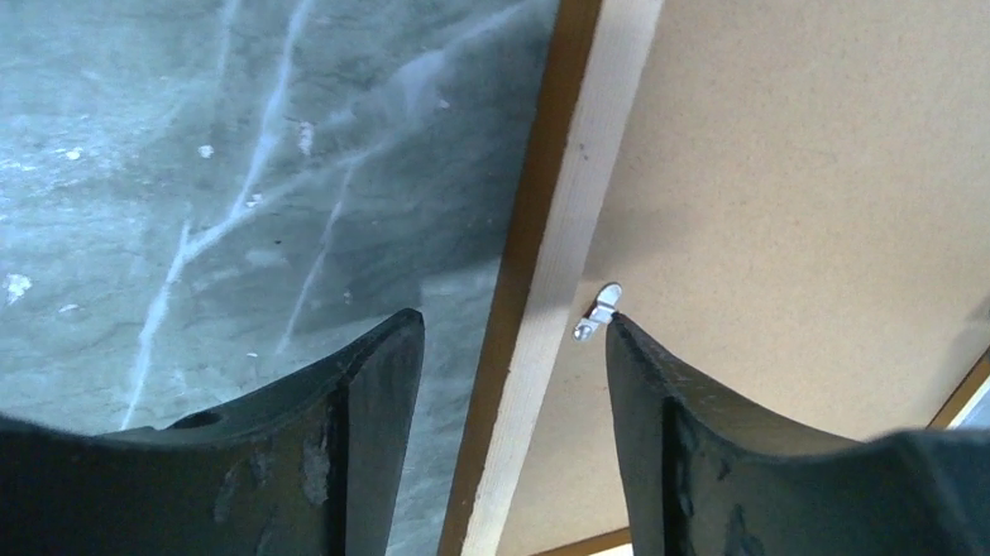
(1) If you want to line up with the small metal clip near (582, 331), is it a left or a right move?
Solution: The small metal clip near (582, 331) lies to the gripper's right.
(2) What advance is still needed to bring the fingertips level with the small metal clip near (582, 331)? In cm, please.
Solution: In the pointing direction, the distance still to close between the jaws and the small metal clip near (582, 331) is 1.6 centimeters.
